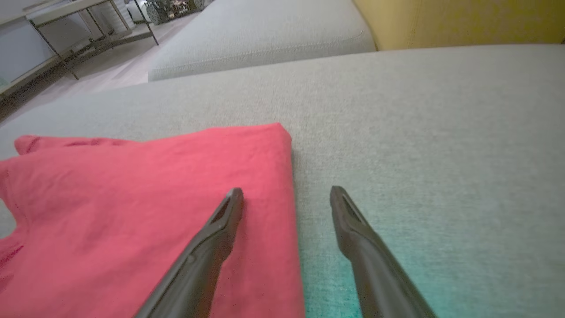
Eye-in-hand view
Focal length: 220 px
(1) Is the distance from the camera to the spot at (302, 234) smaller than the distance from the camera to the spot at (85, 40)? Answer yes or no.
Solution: yes
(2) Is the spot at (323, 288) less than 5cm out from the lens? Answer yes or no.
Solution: no
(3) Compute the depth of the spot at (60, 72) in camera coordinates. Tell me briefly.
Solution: The spot at (60, 72) is at a depth of 196.9cm.
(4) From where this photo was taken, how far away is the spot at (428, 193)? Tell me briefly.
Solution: The depth at the spot at (428, 193) is 12.7cm.
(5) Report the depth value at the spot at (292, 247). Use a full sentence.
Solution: From the viewpoint of this photo, the spot at (292, 247) is 10.0cm away.
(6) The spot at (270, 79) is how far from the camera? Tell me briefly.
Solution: The spot at (270, 79) appears at a camera distance of 26.3cm.
